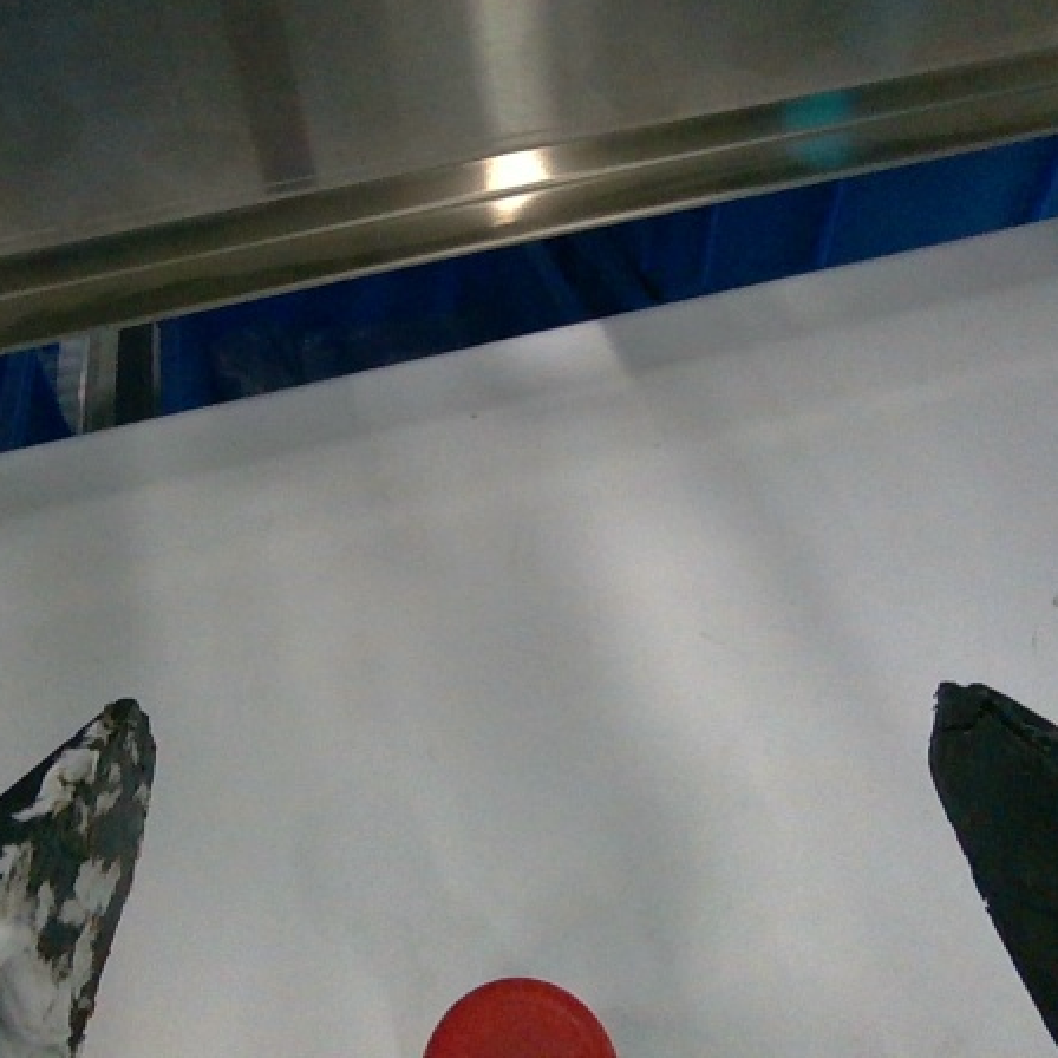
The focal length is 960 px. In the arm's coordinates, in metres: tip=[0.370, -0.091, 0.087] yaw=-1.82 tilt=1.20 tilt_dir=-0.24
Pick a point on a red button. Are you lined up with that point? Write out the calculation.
Red button: pixel (511, 1016)
Where the gripper would land, going straight down: (542, 962)
Offset right in the picture ≈ -0.006 m
Offset up in the picture ≈ -0.009 m
Picture right, in the arm's axes = (cos(yaw), sin(yaw)) = (cos(-1.82), sin(-1.82)) = (-0.247, -0.969)
Picture up, in the arm's axes = (-sin(yaw), cos(yaw)) = (0.969, -0.247)
Move = offset right * picture right + offset up * picture up = -0.006 * (-0.247, -0.969) + (-0.009) * (0.969, -0.247) = (-0.007, 0.008) m
Goal = tip + move = (0.370, -0.091) + (-0.007, 0.008) = (0.363, -0.083) m
Length of the move = sqrt((-0.007)^2 + 0.008^2) = 0.011 m
Lined up (within 0.02 m)? 0.011 < 0.02, so yes
